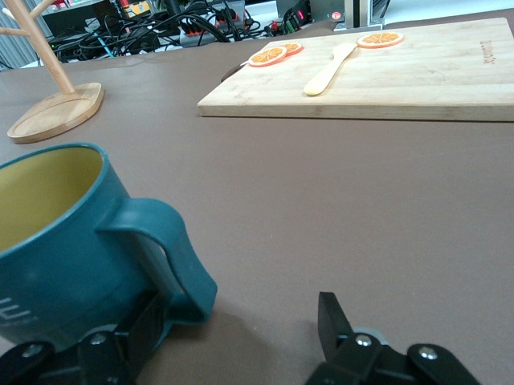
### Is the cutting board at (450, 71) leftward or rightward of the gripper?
Right.

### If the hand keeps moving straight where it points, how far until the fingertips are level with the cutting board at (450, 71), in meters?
~0.160 m.

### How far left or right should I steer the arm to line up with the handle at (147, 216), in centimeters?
Left 3.3 cm.

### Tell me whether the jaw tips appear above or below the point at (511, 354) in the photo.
Above.

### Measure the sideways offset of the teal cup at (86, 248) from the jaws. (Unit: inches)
Left 2.2 in.

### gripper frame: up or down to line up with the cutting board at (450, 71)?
Up.

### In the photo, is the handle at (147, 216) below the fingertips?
No.

